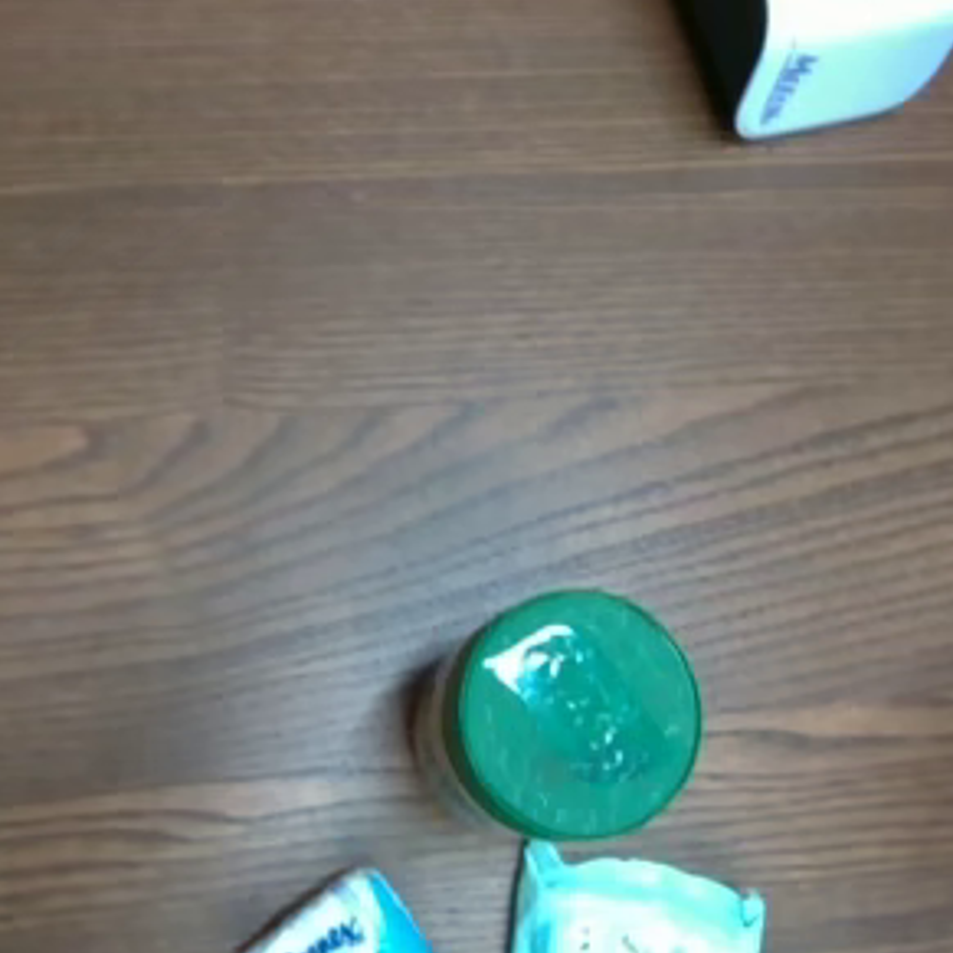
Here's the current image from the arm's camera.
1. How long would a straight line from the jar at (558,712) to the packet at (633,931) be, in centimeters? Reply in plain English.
The straight-line distance between the jar at (558,712) and the packet at (633,931) is 9.6 centimeters.
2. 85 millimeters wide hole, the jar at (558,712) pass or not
Yes
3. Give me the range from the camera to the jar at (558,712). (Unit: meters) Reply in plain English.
The jar at (558,712) lies at roughly 0.270 meters from the camera.
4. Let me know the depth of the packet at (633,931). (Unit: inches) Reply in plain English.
The camera sees the packet at (633,931) at a depth of 12.8 inches.
